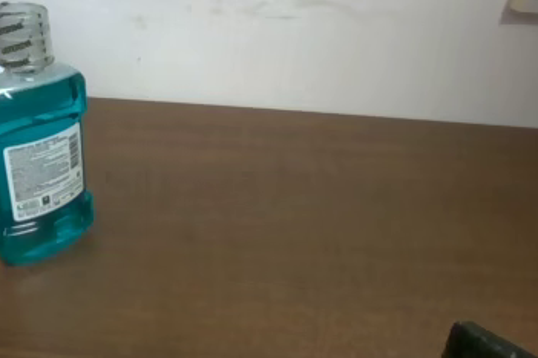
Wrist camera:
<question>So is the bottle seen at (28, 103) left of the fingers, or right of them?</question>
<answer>left</answer>
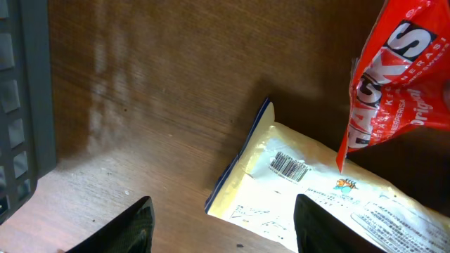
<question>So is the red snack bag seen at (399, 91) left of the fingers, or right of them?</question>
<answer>right</answer>
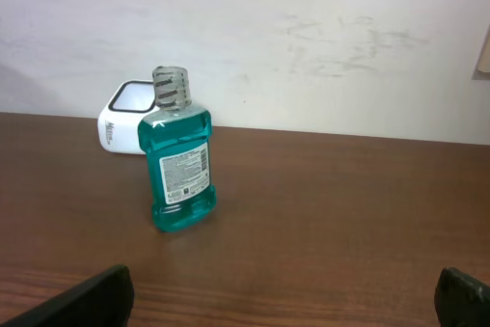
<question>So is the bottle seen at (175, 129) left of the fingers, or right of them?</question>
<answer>left</answer>
